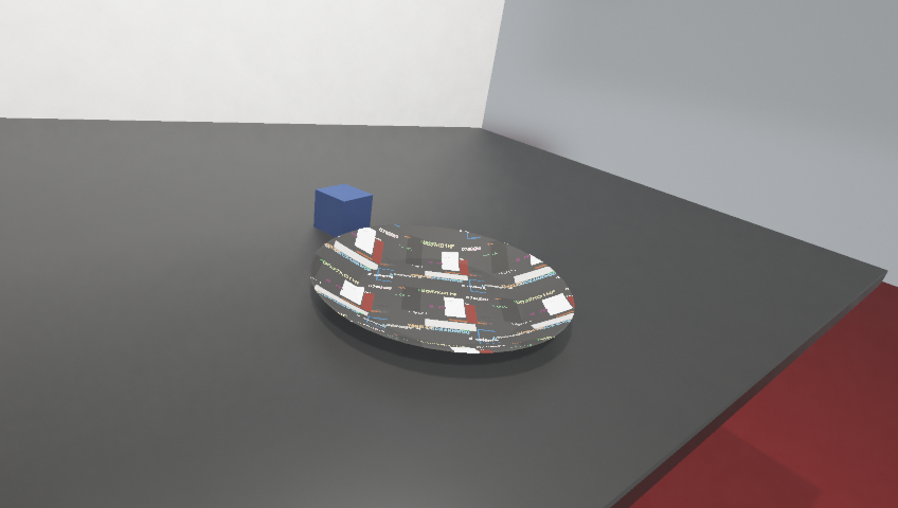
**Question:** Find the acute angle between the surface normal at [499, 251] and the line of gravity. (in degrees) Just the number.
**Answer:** 30

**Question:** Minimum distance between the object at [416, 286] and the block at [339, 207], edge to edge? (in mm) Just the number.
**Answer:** 34

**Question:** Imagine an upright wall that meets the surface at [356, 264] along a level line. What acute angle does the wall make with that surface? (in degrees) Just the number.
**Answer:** 62

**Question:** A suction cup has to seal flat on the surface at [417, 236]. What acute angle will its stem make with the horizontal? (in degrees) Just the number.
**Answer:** 61

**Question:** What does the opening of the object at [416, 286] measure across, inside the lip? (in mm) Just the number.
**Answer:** 276

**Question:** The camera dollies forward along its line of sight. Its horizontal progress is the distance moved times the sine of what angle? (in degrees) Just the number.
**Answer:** 66

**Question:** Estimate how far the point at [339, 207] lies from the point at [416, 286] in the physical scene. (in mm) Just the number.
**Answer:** 158

